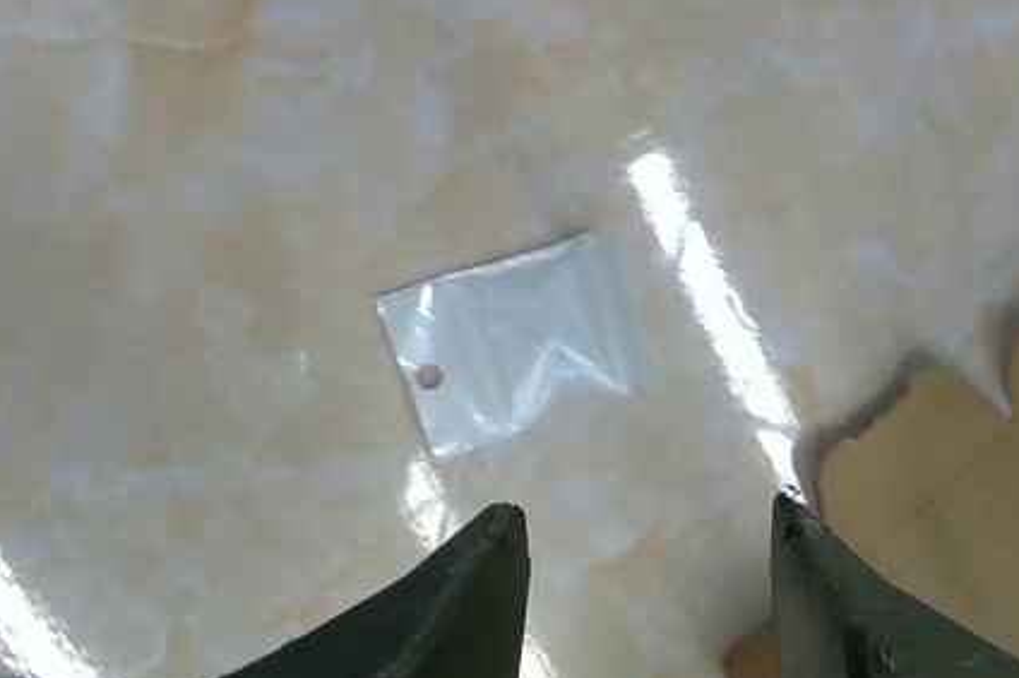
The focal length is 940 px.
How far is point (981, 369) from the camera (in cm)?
33.9
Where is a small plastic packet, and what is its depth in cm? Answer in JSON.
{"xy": [534, 330], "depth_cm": 29.0}
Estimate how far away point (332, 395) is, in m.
0.277
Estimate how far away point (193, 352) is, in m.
0.264
